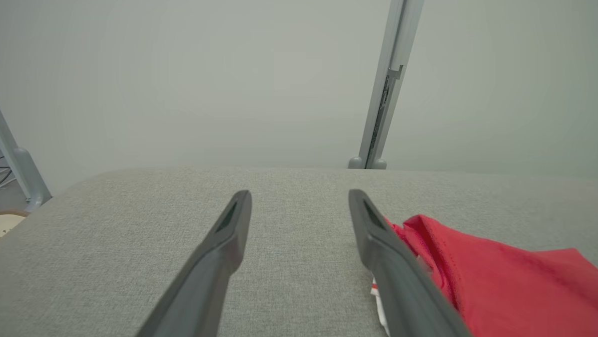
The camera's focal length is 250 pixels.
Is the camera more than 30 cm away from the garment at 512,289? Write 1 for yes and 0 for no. 0
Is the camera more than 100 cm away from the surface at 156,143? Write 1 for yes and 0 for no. 0
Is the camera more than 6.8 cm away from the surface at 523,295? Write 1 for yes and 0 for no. 1
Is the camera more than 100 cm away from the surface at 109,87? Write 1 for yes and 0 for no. 0
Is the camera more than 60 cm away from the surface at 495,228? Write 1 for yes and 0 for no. 0
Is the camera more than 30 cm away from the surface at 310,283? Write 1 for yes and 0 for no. 0
